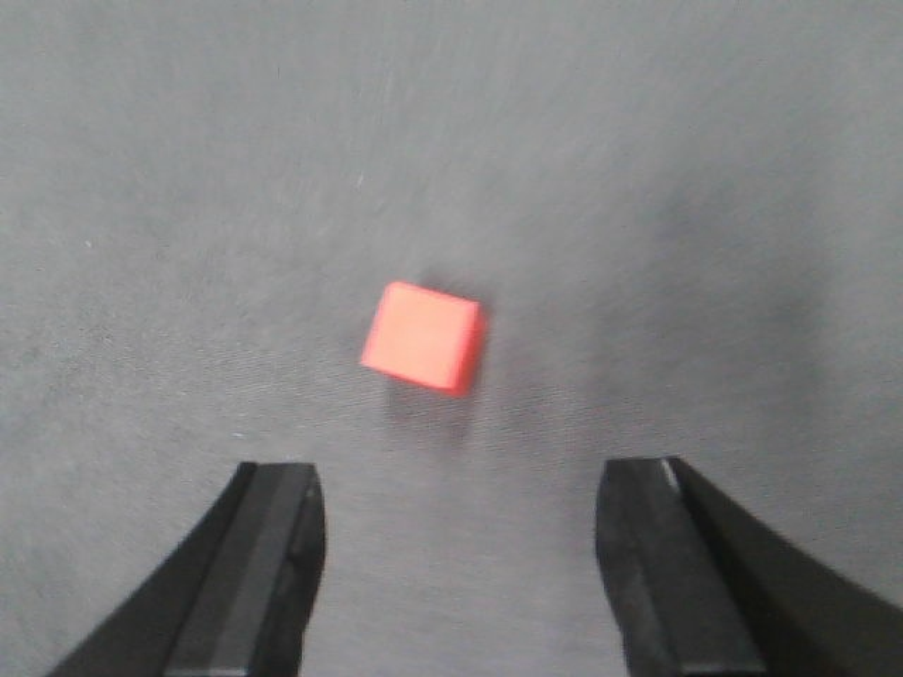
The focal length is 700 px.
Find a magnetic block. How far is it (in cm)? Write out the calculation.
Location: (425, 339)
Edges: (375, 319), (477, 353)
Size in pixels = sqrt((477 - 375)^2 + (353 - 319)^2) = 108 px
True size: about 4.3 cm
Depth = focal length * true size / size in pixels = 700 * 4.3 / 108 = 27.9 cm
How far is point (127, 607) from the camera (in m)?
0.082
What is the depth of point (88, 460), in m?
0.310
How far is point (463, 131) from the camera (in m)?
0.319
